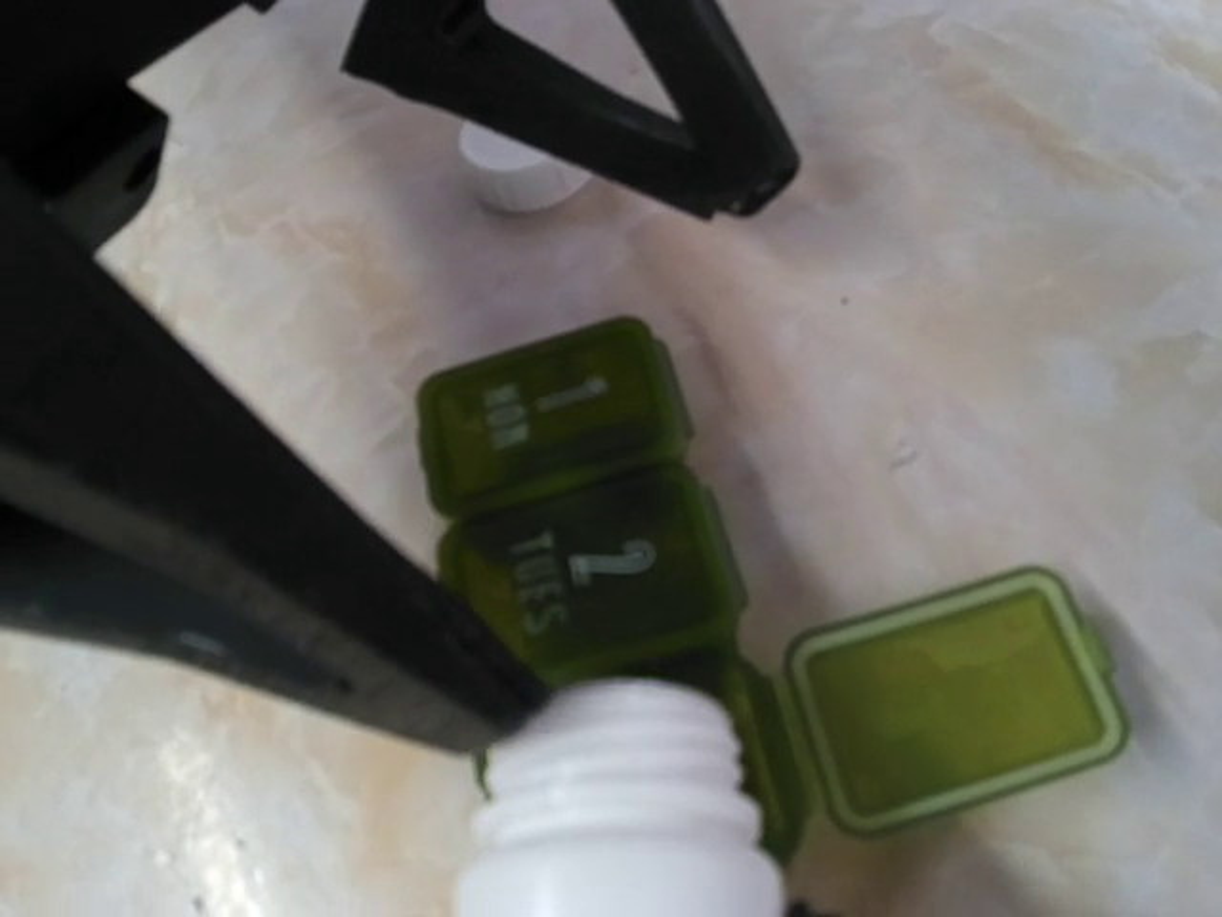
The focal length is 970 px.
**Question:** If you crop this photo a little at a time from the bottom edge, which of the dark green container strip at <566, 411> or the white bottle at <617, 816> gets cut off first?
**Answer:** the white bottle

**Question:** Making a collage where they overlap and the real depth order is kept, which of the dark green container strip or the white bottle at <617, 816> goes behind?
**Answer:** the dark green container strip

